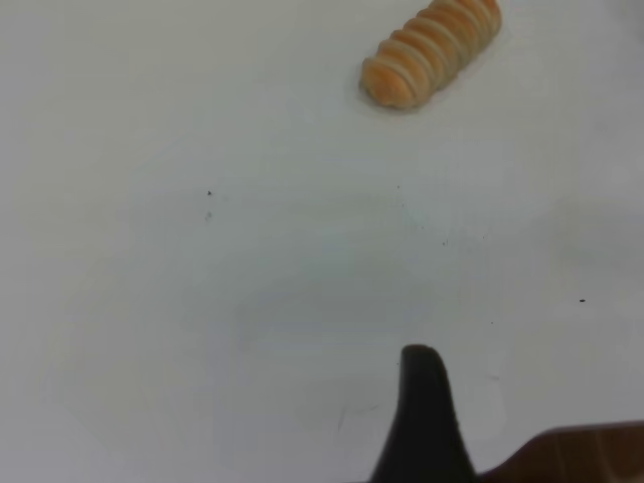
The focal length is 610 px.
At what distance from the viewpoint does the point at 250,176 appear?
0.505 metres

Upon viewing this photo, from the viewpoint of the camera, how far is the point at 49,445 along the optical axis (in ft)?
1.349

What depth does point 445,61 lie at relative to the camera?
0.518 metres

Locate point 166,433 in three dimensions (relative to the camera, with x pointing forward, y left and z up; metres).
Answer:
(0.412, 0.108, -0.123)

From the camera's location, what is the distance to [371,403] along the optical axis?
41.8cm

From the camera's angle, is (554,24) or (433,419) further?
(554,24)

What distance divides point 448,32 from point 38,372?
16.30 inches

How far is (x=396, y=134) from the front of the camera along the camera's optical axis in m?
0.522

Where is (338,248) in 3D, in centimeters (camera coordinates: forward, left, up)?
(47.3, -0.7, 0.1)

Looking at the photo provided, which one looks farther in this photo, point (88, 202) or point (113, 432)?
point (88, 202)

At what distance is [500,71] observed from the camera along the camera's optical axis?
21.71 inches

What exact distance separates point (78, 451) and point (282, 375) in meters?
0.140

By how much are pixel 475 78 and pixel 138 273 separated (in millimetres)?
331

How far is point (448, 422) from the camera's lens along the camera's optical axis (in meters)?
0.097

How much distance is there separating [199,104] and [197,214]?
0.112 meters

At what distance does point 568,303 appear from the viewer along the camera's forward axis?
17.69 inches

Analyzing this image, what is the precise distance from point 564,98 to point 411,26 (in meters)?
0.146

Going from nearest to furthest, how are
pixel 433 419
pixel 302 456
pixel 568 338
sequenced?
1. pixel 433 419
2. pixel 302 456
3. pixel 568 338

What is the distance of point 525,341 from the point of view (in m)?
0.436

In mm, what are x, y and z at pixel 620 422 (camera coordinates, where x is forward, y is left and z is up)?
(410, -192, -114)

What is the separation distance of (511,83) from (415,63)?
98 millimetres

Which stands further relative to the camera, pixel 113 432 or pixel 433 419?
pixel 113 432

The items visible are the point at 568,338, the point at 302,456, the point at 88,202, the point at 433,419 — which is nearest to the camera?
the point at 433,419
